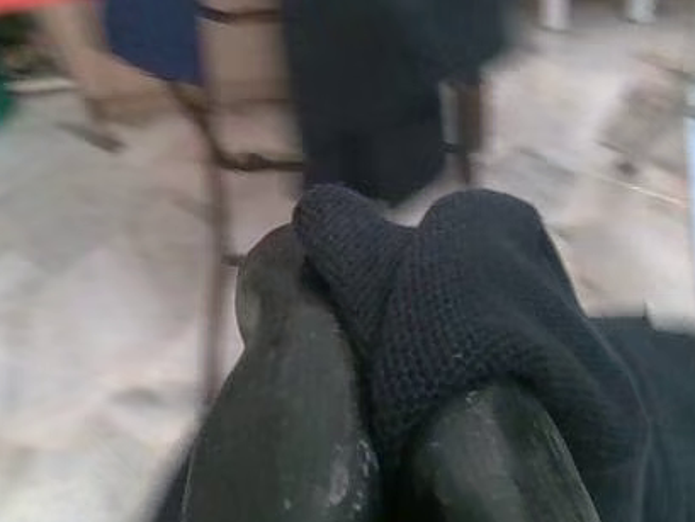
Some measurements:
farthest of the spot at column 145, row 0 and the spot at column 604, row 407: The spot at column 145, row 0.
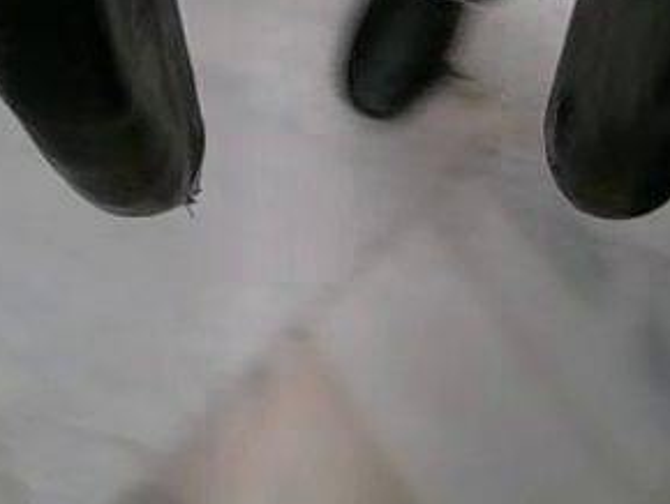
farthest of the spot at column 84, row 114 and the spot at column 315, row 463: The spot at column 315, row 463.
